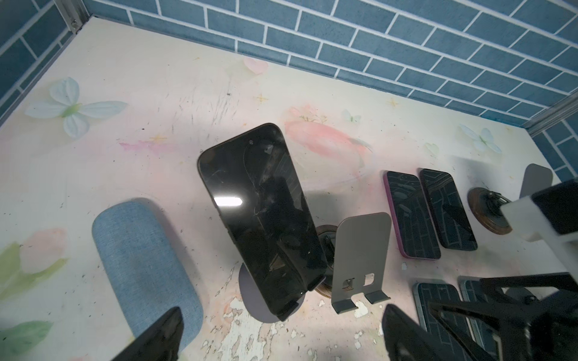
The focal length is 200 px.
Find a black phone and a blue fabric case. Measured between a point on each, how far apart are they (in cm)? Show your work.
Black phone: pixel (247, 173), depth ≈ 15.3 cm
Blue fabric case: pixel (145, 269), depth ≈ 20.5 cm
Offset in the image plane ≈ 14.1 cm
Depth offset = 20.5 - 15.3 = 5.2 cm
Straight-line distance = √(offset in the image plane² + depth offset²) = √(14.1² + 5.2²) = 15.0 cm
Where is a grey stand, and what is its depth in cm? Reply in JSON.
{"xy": [362, 237], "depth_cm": 21.4}
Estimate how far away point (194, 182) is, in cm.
29.3
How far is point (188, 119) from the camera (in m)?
0.339
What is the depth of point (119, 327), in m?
0.207
